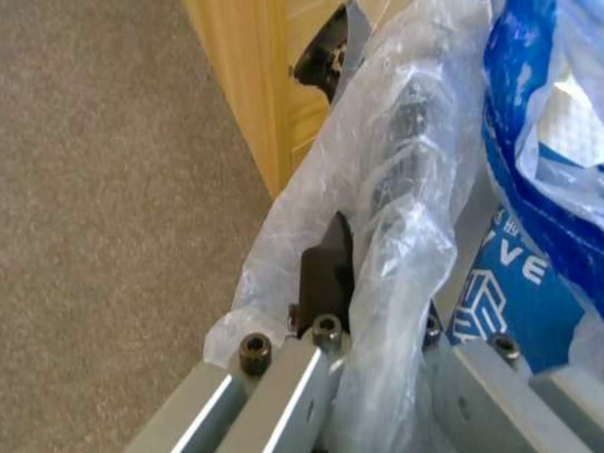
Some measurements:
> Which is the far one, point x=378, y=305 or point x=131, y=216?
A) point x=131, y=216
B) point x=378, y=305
A)
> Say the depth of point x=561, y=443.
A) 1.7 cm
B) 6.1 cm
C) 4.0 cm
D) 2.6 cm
B)
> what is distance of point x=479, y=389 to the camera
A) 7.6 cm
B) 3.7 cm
A)
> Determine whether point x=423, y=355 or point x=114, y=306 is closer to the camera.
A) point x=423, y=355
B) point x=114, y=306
A)
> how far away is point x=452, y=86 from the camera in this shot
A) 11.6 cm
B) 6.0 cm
A)
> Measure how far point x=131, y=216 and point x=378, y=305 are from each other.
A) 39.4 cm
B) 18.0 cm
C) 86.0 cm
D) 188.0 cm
A)
